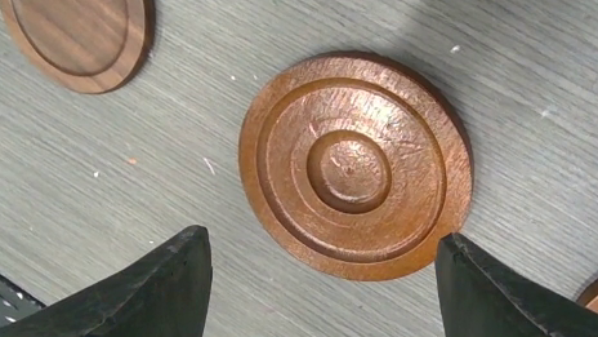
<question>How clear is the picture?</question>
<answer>Fairly clear, slightly soft</answer>
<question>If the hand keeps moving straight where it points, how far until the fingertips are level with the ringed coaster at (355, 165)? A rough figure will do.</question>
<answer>About 8 cm.</answer>
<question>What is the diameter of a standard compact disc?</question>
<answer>A standard compact disc is 12 centimetres across.</answer>
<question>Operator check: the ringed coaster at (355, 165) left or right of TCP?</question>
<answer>Right.</answer>
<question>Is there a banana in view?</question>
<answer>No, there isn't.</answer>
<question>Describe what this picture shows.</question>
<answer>A round brown wooden piece with circular grooves lies on a grey wood-grain surface between two black gripper fingers, with parts of other round wooden pieces at the edges.</answer>
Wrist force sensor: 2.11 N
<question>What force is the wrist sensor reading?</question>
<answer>The wrist sensor reads 2.11 N.</answer>
